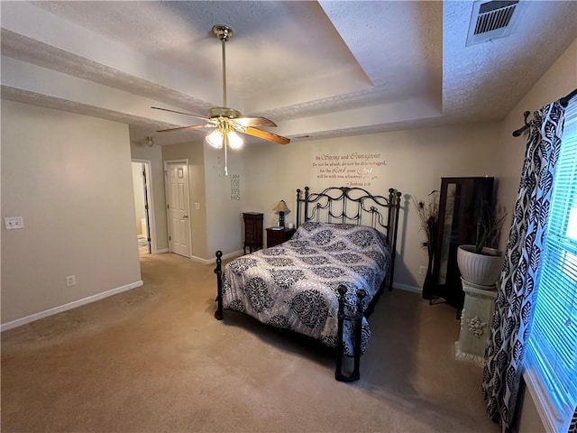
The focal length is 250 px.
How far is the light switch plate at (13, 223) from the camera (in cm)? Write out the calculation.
Endpoints: (4, 223), (23, 222)
Physical size: about 19.9 cm
Size in pixels = sqrt((23 - 4)^2 + (223 - 222)^2) = 19 px
Depth = focal length * physical size / size in pixels = 250 * 19.9 / 19 = 261.8 cm
